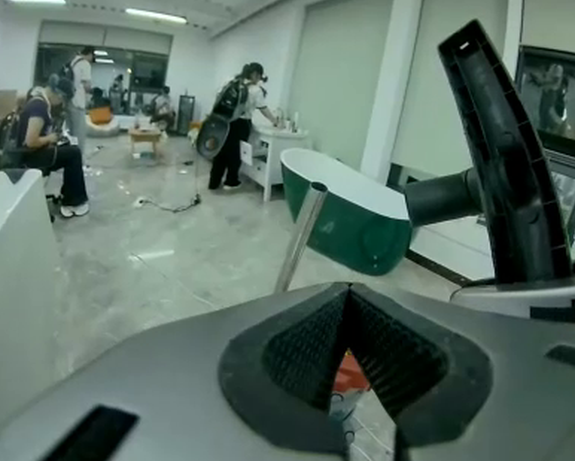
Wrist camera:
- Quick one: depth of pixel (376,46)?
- 1.60 m
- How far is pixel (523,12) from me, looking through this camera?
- 0.52 m
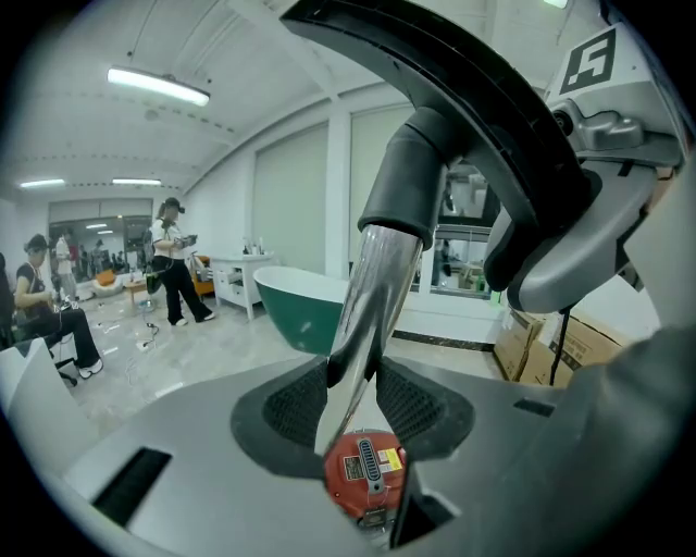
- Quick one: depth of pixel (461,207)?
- 1.41 m
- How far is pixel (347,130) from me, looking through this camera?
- 1.54 m
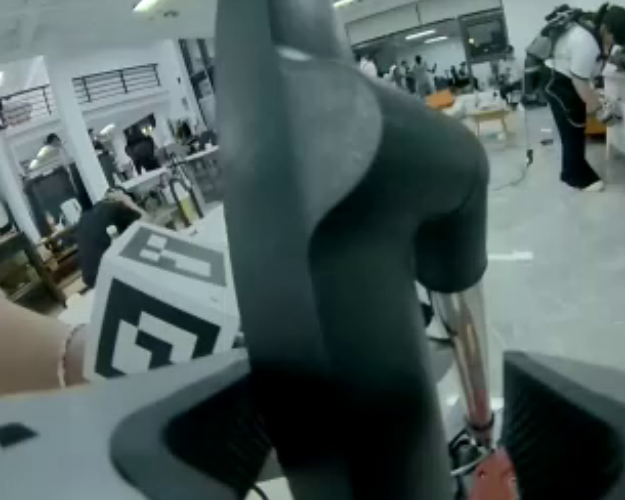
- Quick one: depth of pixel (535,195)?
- 1.77 m
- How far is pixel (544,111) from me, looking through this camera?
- 3.54 m
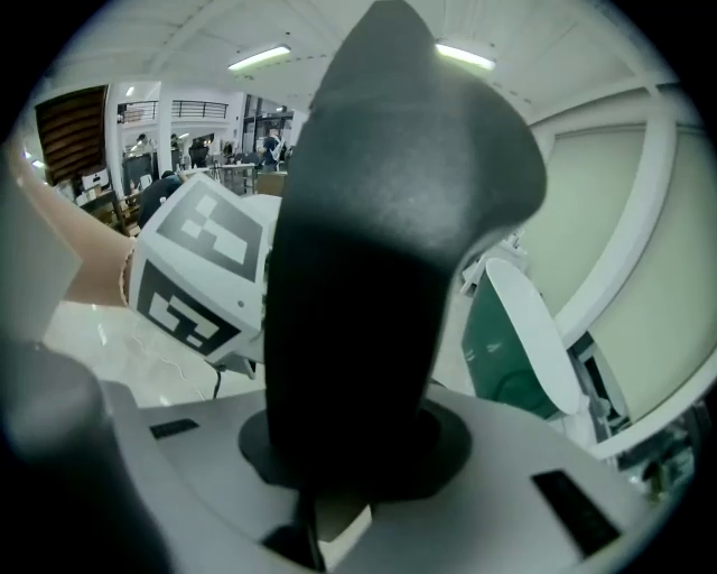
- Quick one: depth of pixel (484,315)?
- 1.04 m
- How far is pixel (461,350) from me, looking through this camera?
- 1.24 m
